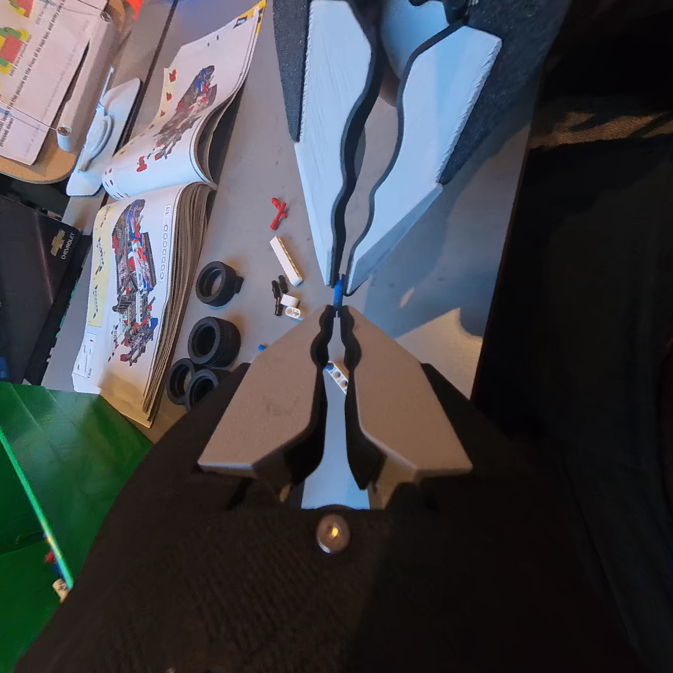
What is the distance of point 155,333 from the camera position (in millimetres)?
290

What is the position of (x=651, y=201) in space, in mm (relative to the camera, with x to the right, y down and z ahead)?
(225, -96, 202)

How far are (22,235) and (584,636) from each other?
2.204 ft

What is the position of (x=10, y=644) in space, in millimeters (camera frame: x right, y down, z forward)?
(-283, 267, 245)

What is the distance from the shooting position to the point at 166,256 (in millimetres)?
289

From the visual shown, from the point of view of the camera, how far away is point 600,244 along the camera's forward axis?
0.211 metres

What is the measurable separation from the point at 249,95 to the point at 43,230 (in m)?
0.396

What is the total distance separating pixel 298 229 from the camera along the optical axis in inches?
9.74

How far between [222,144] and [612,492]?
1.592 feet

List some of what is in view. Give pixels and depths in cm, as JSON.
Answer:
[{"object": "white beam", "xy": [286, 260], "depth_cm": 23.6}, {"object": "grey table", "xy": [255, 145], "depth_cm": 30.2}, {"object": "small blue pin", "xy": [338, 293], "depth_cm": 14.8}, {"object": "open instruction booklet", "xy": [138, 291], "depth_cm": 31.7}]

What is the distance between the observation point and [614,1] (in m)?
0.145

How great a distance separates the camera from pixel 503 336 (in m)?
0.252

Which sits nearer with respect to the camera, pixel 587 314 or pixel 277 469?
pixel 277 469

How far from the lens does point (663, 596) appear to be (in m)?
0.172

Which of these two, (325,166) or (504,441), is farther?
(325,166)

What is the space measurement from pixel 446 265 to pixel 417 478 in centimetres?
15.0

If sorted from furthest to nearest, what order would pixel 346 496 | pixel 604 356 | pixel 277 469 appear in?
pixel 604 356 > pixel 346 496 > pixel 277 469

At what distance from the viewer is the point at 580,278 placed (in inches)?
8.44
